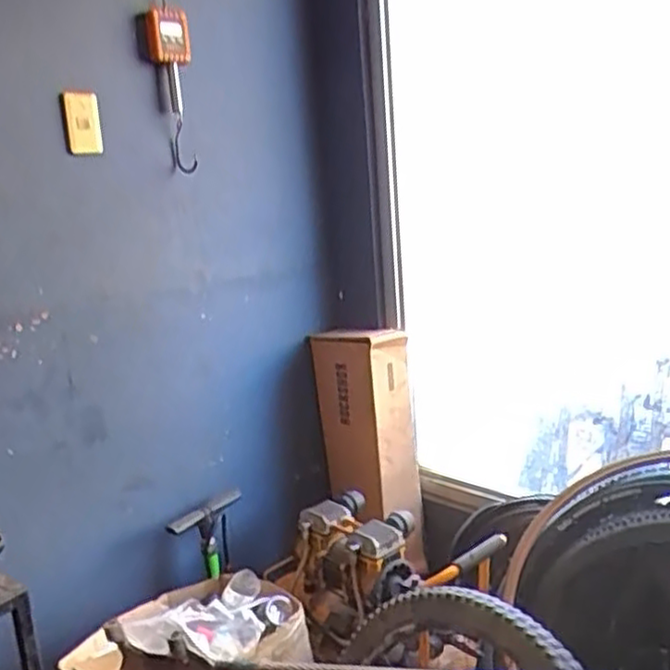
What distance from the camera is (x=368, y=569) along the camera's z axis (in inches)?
60.46

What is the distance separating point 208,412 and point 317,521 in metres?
0.362

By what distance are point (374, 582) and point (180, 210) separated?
0.917m

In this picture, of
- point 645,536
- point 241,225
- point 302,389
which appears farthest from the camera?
point 302,389

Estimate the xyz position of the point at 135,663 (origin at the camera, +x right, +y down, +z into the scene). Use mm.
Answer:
(-154, 253, 553)

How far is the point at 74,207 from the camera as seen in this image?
57.65 inches

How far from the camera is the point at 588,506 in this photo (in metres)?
1.383

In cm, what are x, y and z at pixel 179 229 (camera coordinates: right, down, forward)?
(-35.2, -23.7, 161.7)

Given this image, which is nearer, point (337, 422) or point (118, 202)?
point (118, 202)

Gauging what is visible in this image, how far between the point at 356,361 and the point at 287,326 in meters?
0.217

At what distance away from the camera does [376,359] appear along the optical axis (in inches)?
67.63

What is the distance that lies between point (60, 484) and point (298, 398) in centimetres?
65.2

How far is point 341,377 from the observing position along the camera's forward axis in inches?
70.46

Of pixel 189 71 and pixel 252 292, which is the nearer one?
pixel 189 71

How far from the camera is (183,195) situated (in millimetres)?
1607

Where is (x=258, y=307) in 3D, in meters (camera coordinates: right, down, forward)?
(-0.190, -0.068, 1.783)

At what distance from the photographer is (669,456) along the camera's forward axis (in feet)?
4.293

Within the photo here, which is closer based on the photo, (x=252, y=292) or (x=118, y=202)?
(x=118, y=202)

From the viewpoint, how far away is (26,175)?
139.6 cm

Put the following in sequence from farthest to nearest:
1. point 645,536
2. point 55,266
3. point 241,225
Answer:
point 241,225
point 55,266
point 645,536

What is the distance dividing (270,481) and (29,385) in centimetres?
68.9

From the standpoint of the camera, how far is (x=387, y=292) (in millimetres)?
1956

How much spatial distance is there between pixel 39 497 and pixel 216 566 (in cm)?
42.2
